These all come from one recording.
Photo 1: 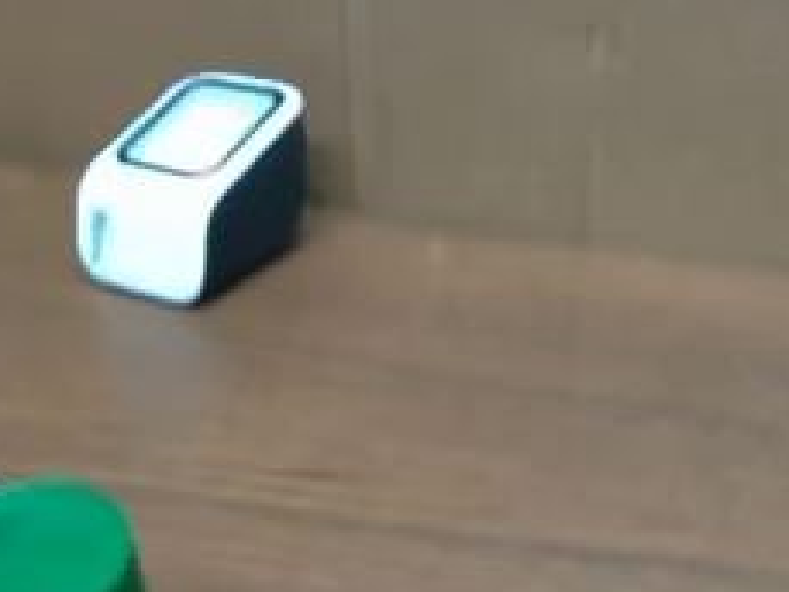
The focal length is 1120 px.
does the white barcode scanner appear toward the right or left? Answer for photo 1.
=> left
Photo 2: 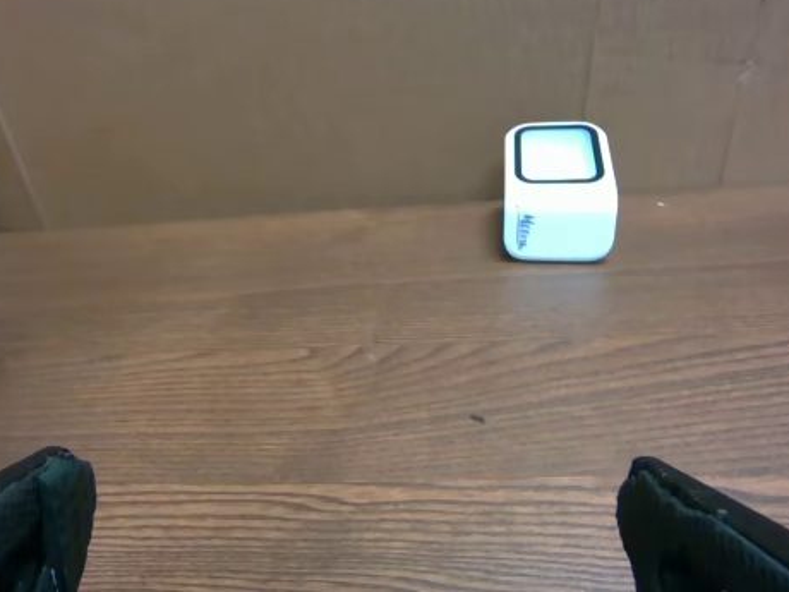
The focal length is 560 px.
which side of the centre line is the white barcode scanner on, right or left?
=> right
